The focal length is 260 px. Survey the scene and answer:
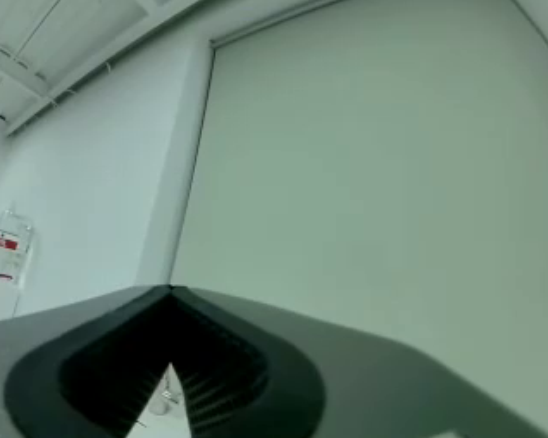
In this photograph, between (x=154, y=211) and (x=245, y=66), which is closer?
(x=154, y=211)

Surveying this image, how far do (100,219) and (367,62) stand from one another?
1340mm

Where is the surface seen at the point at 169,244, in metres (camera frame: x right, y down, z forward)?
(-0.404, 0.112, 1.002)

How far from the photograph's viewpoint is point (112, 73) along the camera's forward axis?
1.549 metres

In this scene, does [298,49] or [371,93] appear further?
[298,49]

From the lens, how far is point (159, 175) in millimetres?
974

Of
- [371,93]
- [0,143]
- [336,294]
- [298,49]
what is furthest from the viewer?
[0,143]

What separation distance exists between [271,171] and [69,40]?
211.8cm

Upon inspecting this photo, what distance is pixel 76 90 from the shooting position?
181.7 cm

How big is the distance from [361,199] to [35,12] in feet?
8.374

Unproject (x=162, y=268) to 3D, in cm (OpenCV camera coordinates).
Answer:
(-41.6, 20.6, 97.0)

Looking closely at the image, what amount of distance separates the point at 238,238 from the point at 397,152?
589 millimetres

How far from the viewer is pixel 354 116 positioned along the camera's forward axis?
924mm

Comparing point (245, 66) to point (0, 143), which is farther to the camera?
point (0, 143)

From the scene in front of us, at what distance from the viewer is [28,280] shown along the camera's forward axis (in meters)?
1.134

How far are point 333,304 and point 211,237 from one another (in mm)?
475

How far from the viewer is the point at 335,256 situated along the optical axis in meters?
0.823

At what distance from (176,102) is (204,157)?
30.6 cm

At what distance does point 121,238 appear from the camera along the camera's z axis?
0.945 metres

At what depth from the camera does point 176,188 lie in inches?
41.06

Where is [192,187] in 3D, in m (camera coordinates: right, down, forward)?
(-0.343, -0.131, 1.084)

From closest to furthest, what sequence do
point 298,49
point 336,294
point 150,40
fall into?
1. point 336,294
2. point 298,49
3. point 150,40

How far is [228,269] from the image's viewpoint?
3.014ft
